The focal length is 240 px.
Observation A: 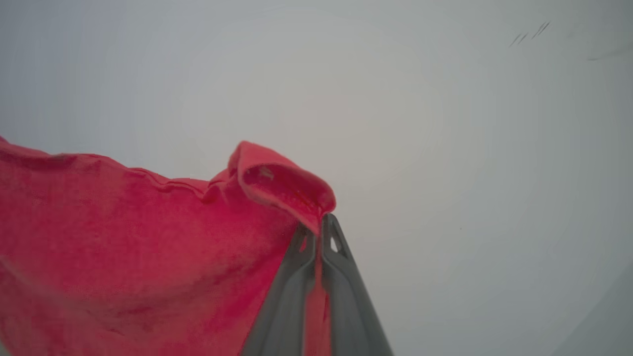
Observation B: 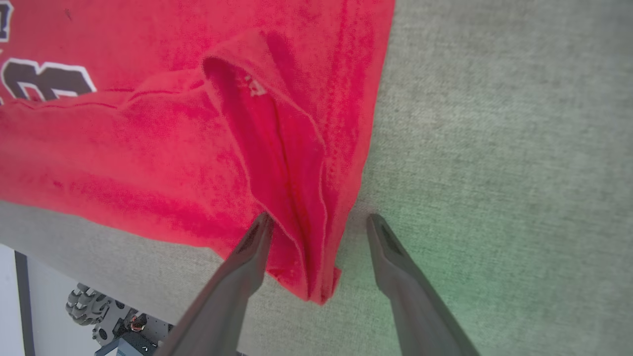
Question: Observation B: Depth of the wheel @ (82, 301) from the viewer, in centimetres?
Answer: 42 centimeters from the camera.

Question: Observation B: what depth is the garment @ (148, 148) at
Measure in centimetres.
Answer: 12 centimeters, roughly.

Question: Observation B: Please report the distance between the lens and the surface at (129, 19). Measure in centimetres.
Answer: Maybe 10 centimeters.

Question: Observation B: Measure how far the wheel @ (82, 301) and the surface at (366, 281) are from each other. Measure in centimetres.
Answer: Estimated: 57 centimeters.

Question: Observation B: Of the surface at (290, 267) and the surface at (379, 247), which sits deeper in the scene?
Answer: That's the surface at (290, 267).

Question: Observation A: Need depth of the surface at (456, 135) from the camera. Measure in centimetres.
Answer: 36 centimeters or so.

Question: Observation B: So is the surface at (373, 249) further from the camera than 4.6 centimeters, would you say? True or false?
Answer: True

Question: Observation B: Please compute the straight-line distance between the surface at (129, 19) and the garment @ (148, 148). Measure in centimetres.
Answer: About 6 centimeters apart.

